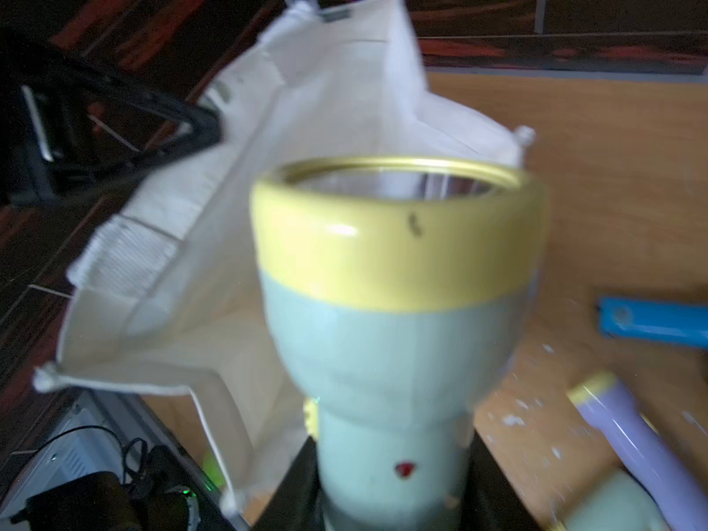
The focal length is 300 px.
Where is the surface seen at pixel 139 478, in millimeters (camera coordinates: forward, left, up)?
(426, 282, -264)

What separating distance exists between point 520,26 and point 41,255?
2.526ft

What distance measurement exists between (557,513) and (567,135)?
422 mm

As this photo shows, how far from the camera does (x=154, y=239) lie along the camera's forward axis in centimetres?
17.3

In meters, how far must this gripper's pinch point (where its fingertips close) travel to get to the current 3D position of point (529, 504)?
0.269

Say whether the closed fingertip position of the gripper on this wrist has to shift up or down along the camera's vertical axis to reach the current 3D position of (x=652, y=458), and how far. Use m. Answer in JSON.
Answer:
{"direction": "down", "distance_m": 0.092}

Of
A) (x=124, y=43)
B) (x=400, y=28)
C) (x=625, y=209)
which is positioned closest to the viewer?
(x=400, y=28)

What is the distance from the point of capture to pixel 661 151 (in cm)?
33.1

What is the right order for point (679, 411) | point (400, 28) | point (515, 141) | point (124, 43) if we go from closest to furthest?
point (515, 141) → point (400, 28) → point (679, 411) → point (124, 43)

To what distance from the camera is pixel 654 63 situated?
0.377m

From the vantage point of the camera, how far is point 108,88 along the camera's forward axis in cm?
15.3

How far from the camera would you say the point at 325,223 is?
0.150 feet

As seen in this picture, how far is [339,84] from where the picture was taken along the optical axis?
0.672ft

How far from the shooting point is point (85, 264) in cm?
16.1

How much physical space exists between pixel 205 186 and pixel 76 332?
9.2 centimetres

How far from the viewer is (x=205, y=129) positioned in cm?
17.2

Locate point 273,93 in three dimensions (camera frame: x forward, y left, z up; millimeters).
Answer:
(185, 47, 97)

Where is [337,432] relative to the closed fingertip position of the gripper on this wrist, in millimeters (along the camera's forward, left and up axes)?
(-31, 17, 18)

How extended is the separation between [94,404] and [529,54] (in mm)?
887

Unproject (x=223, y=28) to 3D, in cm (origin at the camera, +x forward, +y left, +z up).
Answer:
(52.7, 21.9, 37.5)

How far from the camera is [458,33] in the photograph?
0.498 metres

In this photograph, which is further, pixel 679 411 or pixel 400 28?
pixel 679 411

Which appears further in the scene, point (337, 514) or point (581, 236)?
point (581, 236)

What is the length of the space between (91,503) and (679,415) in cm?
53.1

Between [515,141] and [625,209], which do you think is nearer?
[515,141]

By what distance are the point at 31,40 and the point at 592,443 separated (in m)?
0.444

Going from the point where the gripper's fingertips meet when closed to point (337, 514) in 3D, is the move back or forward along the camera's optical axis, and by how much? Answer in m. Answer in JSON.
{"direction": "back", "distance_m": 0.023}
